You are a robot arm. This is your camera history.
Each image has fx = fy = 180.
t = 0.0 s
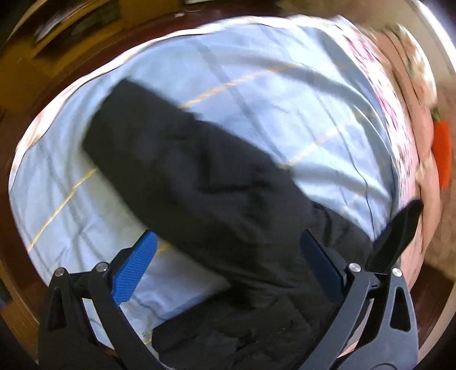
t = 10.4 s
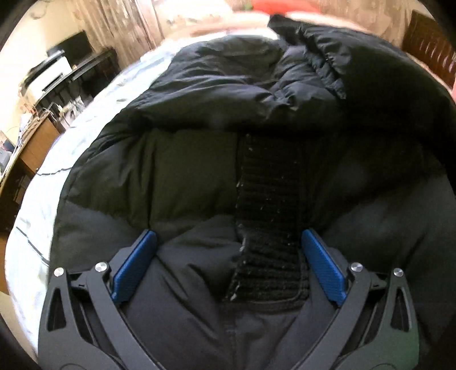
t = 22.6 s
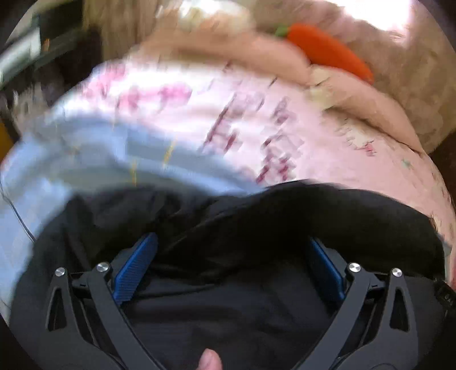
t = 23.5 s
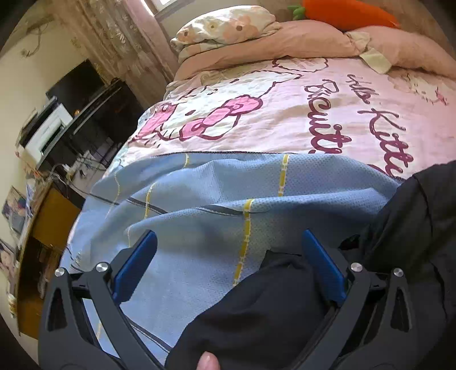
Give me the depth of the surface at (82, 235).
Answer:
Somewhere near 0.250 m.
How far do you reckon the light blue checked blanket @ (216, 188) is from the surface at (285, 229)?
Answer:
Looks like 0.080 m.
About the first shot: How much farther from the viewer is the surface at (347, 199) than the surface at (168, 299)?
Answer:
0.050 m.
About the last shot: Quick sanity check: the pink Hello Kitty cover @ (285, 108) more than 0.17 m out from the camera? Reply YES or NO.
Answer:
YES
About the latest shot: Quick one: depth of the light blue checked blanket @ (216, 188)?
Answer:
I'd say 0.173 m.
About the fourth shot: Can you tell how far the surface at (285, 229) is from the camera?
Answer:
The surface at (285, 229) sits about 0.123 m away.
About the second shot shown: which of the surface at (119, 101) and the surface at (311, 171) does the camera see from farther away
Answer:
The more distant is the surface at (119, 101).
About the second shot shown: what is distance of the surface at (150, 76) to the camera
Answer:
The depth is 0.339 m.
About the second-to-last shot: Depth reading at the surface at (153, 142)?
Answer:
Looks like 0.215 m.
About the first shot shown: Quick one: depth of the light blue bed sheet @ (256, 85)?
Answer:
0.220 m from the camera.
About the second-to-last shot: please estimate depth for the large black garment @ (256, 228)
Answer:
Maybe 0.107 m.
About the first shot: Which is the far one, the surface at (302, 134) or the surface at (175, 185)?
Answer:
The more distant is the surface at (302, 134).
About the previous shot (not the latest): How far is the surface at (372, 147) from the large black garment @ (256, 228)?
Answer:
Roughly 0.466 m.
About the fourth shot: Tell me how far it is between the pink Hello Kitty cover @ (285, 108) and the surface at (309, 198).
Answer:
Estimated: 0.176 m.
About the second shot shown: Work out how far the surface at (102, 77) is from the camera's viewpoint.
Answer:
Looks like 1.056 m.
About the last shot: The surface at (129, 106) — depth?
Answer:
It's about 1.108 m away.
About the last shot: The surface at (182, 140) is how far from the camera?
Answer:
Its depth is about 0.297 m.
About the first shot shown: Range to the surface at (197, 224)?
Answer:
Approximately 0.183 m.
